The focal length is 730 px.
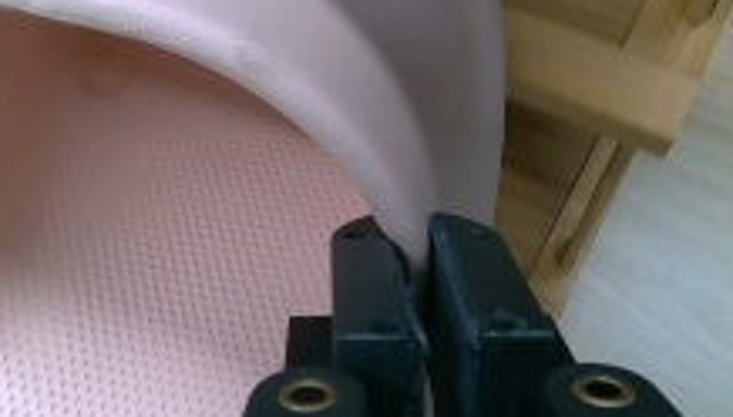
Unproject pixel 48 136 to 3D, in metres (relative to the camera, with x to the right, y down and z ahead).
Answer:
(-0.082, -0.019, 0.186)

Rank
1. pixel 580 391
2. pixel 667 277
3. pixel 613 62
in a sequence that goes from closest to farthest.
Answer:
1. pixel 580 391
2. pixel 613 62
3. pixel 667 277

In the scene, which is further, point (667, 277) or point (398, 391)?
point (667, 277)

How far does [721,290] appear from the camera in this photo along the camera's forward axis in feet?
1.160

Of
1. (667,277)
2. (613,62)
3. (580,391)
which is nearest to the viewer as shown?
(580,391)

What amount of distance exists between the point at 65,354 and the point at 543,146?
0.917 feet

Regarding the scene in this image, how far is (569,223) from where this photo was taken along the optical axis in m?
0.365

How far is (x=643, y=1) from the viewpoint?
0.198 m

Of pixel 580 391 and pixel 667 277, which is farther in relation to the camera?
pixel 667 277

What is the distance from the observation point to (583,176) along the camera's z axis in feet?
1.232

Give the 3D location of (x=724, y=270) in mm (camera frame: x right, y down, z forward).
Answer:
(174, 30, 358)

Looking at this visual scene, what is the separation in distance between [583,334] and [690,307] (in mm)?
53

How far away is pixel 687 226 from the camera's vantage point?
368 millimetres

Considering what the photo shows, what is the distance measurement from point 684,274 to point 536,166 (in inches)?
3.50

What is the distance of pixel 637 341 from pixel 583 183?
8.2 cm

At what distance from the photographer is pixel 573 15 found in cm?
19.8

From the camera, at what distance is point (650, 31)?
7.51 inches

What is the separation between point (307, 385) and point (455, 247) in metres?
0.032

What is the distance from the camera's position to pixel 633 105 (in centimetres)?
18.1

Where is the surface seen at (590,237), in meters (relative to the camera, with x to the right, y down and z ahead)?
(0.110, 0.014, 0.364)

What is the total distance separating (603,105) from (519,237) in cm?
18.9

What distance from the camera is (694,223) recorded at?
0.369 meters

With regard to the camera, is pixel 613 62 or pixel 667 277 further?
pixel 667 277
